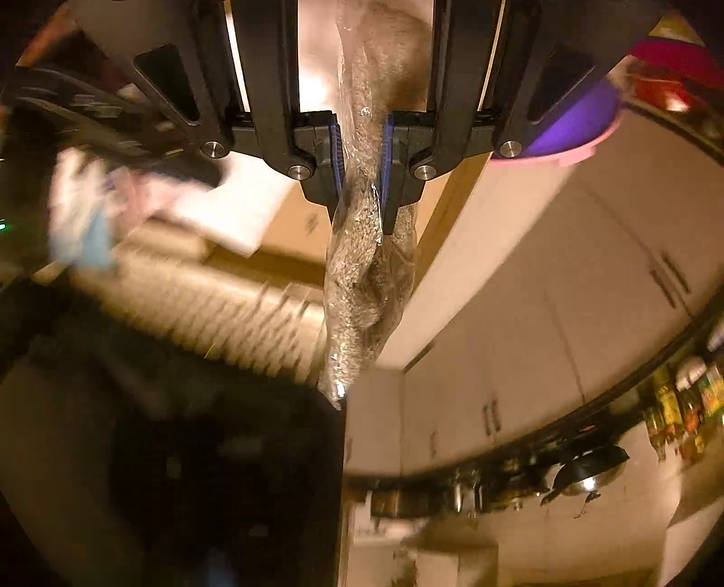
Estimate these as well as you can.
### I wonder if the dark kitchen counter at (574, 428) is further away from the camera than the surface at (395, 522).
no

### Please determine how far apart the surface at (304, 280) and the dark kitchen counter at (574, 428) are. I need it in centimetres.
approx. 84.3 cm

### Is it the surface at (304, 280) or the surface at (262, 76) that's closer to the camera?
the surface at (262, 76)

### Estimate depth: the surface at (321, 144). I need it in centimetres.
approx. 6.9 cm

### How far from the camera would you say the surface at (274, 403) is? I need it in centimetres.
approx. 31.0 cm

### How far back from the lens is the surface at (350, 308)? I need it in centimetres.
approx. 11.3 cm

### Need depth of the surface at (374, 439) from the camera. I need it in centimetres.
approx. 139.6 cm

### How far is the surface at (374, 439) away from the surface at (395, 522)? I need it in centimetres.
approx. 55.1 cm

